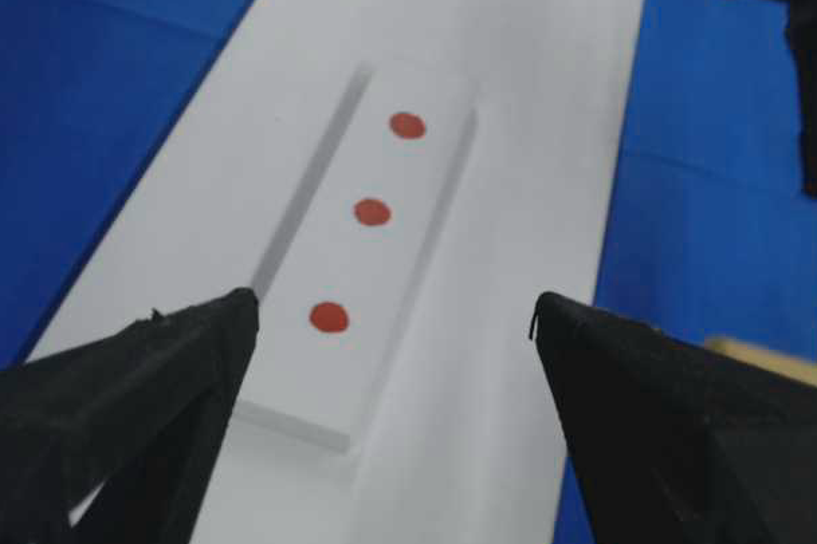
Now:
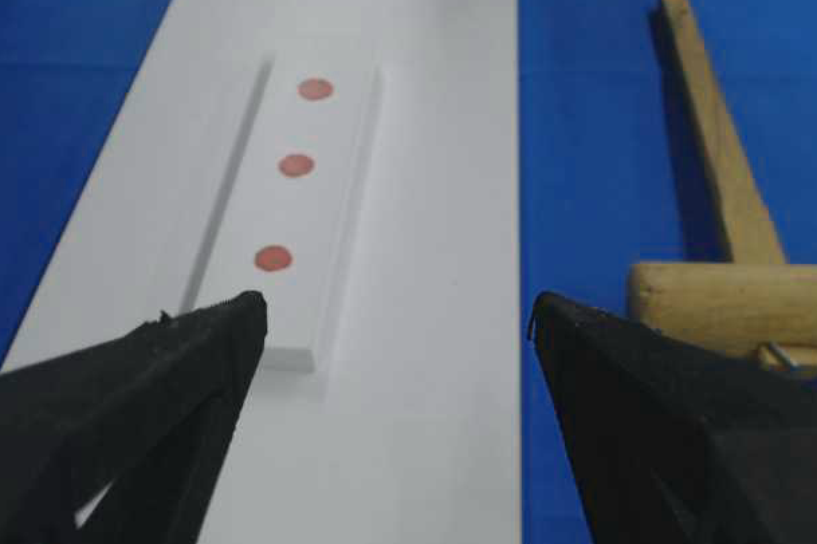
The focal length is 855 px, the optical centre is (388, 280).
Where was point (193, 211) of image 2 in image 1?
[253, 232]
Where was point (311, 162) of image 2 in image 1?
[388, 212]
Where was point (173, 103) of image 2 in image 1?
[253, 98]
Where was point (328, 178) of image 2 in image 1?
[401, 234]
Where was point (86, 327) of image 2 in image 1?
hidden
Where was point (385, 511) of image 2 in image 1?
out of view
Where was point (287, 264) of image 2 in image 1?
[343, 327]
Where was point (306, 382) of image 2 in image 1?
[336, 462]
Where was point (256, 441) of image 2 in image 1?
[274, 518]
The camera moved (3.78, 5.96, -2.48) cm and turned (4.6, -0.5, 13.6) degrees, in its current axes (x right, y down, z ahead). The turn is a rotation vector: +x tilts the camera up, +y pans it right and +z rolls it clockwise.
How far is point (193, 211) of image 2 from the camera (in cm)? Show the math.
In image 1: (253, 232)
Lens distortion: small
Without the rotation = (253, 232) rotated by (-4.6, 0.5, -13.6) degrees = (261, 332)
Parallax in y = 332 − 211 = 121 px
Pixels from centre = 332 − 280 = 52 px
Depth = (focal length × move down − pixels from centre × move ahead) ÷ parallax = (855 × 5.96 − 52 × (-2.48)) ÷ 121 = (5095.8 − (-128.96)) ÷ 121 = 5224.76 ÷ 121 = 43.2 cm
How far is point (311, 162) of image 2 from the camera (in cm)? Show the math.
In image 1: (388, 212)
Lens distortion: small
Without the rotation = (388, 212) rotated by (-4.6, 0.5, -13.6) degrees = (388, 281)
Parallax in y = 281 − 162 = 119 px
Pixels from centre = 281 − 280 = 1 px
Depth = (focal length × move down − pixels from centre × move ahead) ÷ parallax = (855 × 5.96 − 1 × (-2.48)) ÷ 119 = (5095.8 − (-2.48)) ÷ 119 = 5098.28 ÷ 119 = 42.8 cm
